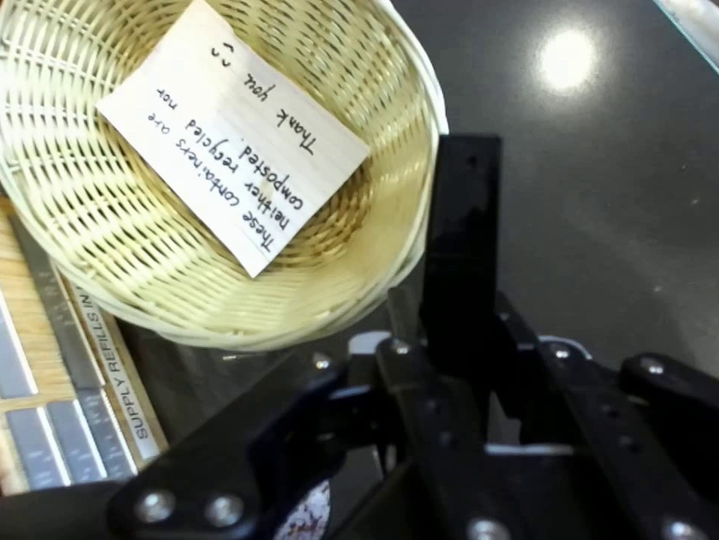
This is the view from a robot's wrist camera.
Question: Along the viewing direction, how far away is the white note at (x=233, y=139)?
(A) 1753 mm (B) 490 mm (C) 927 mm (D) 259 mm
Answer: D

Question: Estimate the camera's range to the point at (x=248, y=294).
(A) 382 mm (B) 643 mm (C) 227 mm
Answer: C

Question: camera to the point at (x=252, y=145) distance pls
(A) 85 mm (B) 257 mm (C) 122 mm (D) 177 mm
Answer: B

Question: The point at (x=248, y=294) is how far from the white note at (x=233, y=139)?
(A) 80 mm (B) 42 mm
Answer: A

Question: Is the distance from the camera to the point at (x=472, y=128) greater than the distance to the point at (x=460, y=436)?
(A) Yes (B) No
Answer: A

